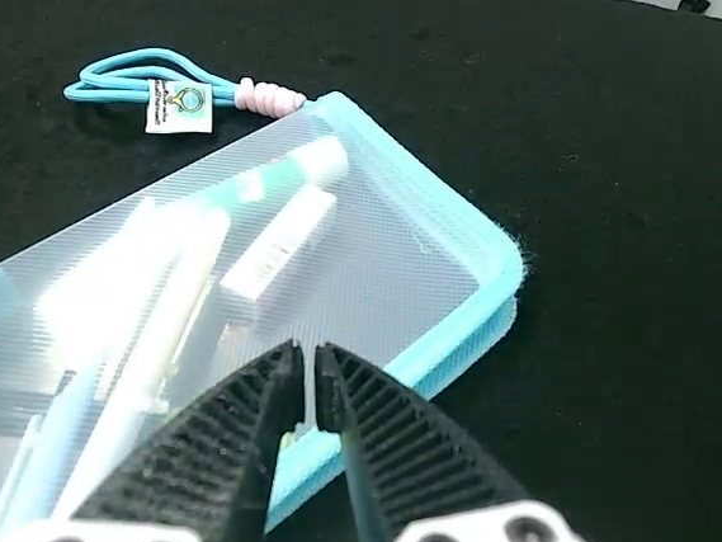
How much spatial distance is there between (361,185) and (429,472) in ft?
0.61

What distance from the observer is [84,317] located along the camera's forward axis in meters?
0.22

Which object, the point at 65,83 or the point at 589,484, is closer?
the point at 589,484

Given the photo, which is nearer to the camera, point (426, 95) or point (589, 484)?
point (589, 484)

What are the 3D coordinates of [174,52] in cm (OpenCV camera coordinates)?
(-9.8, -11.4, 29.7)

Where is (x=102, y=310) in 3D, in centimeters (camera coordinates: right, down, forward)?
(-10.1, 1.5, 22.4)

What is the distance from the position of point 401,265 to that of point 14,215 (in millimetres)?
169

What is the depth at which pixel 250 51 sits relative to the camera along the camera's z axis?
1.014ft

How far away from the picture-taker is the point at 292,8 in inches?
13.07

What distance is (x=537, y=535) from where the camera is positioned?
3.33 inches

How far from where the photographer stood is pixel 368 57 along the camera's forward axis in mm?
309

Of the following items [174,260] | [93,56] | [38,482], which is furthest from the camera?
[93,56]

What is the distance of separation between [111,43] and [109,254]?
14.1 cm

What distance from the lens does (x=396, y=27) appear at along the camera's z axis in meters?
0.32

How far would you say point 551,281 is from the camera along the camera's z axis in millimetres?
237

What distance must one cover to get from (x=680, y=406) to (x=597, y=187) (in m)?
0.10

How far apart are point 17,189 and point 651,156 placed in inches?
11.53

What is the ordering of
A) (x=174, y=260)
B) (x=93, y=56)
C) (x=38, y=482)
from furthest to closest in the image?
(x=93, y=56) > (x=174, y=260) > (x=38, y=482)

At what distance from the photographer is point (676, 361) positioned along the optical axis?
0.22 metres

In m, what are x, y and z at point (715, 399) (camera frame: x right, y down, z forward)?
(0.129, 0.047, 0.213)

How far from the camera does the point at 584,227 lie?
0.25 m

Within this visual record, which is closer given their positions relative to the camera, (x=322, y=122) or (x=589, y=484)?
(x=589, y=484)

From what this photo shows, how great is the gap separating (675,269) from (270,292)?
0.552ft
